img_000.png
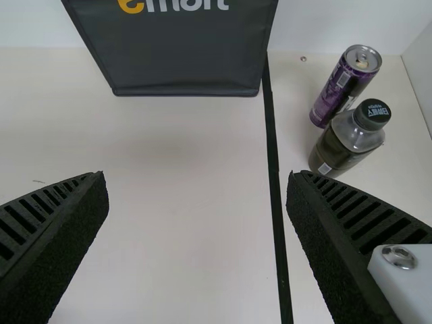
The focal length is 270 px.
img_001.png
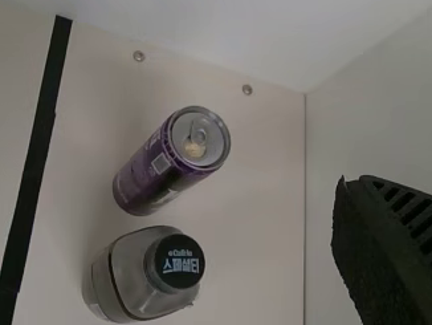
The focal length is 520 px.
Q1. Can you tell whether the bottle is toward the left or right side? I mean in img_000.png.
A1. Right.

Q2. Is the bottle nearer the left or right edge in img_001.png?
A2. Left.

